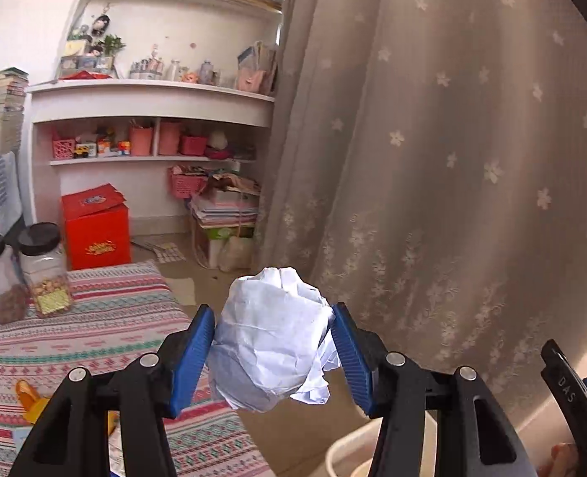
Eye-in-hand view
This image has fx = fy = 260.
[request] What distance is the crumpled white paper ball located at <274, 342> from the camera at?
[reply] Around 10.4 centimeters.
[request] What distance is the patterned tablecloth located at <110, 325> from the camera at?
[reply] Around 36.7 centimeters.
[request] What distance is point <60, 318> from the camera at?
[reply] Around 32.3 centimeters.
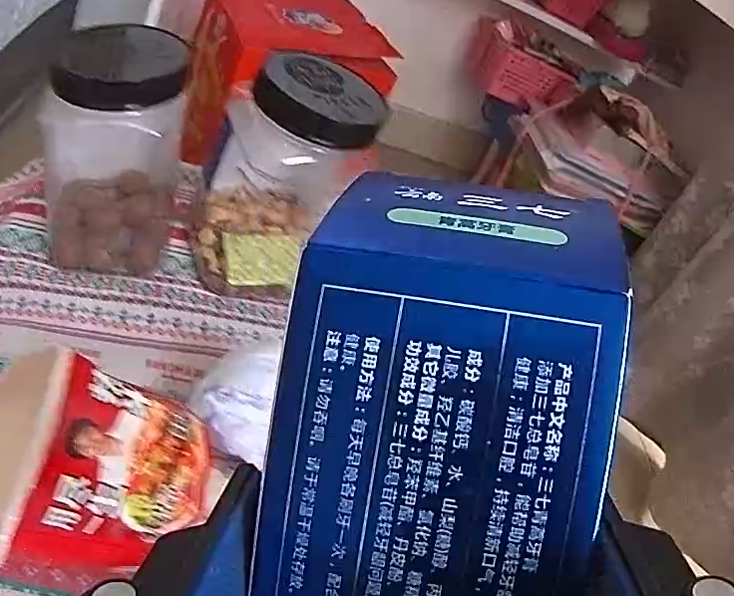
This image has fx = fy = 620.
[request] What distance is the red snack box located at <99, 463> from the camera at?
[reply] Around 22.1 centimeters.
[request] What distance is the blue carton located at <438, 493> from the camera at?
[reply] Around 9.8 centimeters.
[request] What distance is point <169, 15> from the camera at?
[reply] Around 82.5 centimeters.
